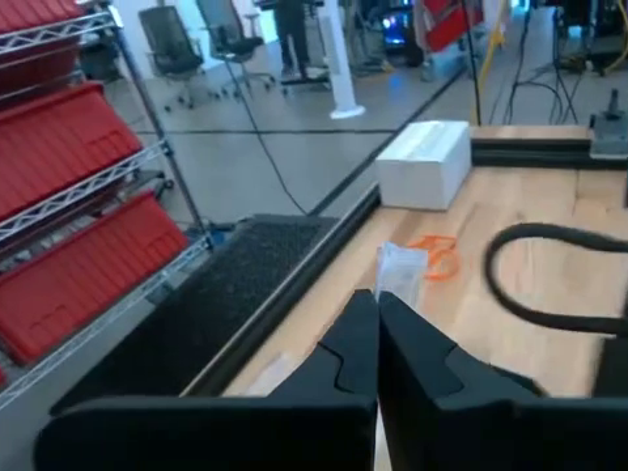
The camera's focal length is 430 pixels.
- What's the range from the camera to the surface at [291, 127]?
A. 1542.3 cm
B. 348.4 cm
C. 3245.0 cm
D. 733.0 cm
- B
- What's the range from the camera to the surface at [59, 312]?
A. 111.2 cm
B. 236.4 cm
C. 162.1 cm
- A
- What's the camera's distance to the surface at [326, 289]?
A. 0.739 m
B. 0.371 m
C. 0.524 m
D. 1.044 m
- C
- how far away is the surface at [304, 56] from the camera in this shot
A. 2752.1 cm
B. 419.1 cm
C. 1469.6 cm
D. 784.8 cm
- B
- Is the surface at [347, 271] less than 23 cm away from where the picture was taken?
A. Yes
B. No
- B
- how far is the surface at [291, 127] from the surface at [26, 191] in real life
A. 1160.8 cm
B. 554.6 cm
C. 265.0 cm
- C
